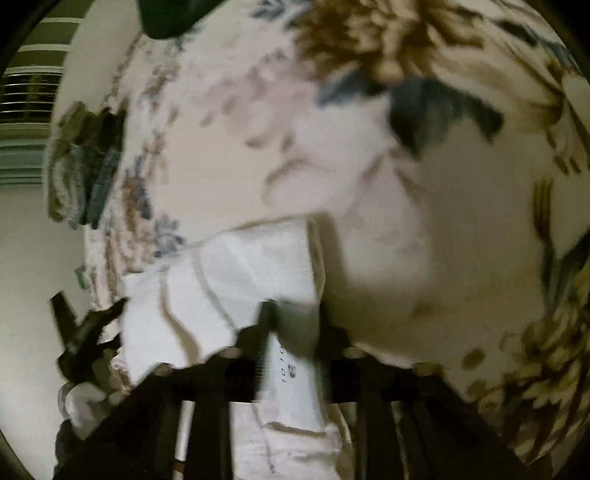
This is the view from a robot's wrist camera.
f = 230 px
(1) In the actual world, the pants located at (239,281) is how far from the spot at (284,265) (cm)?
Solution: 3.5cm
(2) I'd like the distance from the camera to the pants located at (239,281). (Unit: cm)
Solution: 13.2cm
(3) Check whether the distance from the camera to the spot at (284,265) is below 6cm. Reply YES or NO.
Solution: NO
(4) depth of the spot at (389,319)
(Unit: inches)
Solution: 3.9in
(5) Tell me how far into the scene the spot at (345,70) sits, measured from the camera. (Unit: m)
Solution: 0.104m
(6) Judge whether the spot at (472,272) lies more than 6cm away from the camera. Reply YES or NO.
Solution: YES
